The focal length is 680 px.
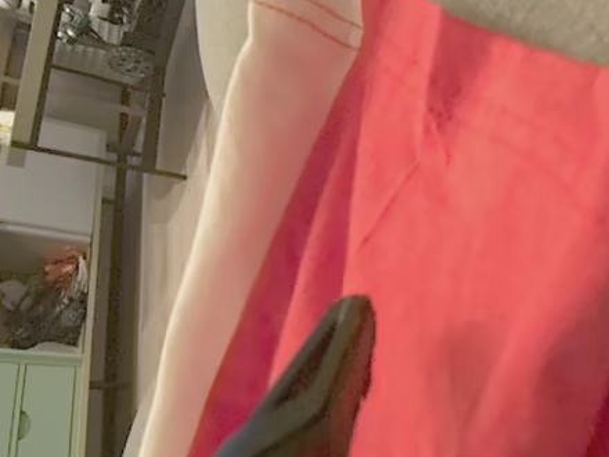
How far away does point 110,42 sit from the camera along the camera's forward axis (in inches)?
109.12

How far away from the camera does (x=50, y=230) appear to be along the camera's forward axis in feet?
8.25

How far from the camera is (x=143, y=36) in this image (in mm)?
2724

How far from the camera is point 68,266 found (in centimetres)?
259.0

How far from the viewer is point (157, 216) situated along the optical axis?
2460 millimetres

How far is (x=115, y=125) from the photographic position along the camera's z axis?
2.94m

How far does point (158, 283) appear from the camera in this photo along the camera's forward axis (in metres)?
2.32
